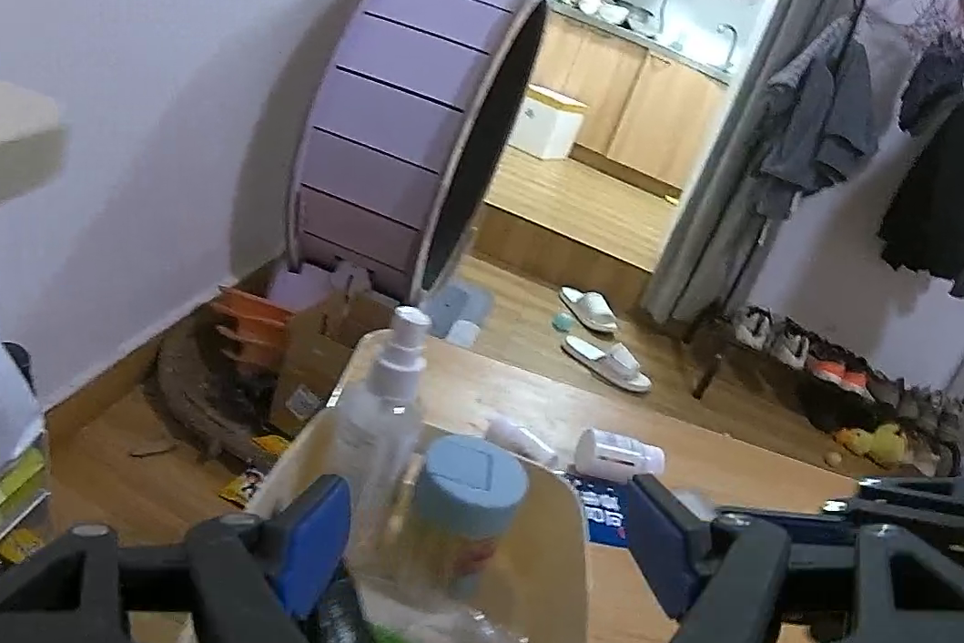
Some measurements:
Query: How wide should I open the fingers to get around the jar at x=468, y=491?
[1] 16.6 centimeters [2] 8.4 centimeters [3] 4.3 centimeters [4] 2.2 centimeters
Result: 3
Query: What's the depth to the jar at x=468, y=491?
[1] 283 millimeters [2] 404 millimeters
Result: 1
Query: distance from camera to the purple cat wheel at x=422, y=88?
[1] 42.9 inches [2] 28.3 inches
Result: 1
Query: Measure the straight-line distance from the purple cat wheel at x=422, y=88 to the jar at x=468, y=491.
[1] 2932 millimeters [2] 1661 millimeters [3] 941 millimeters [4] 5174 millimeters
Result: 3
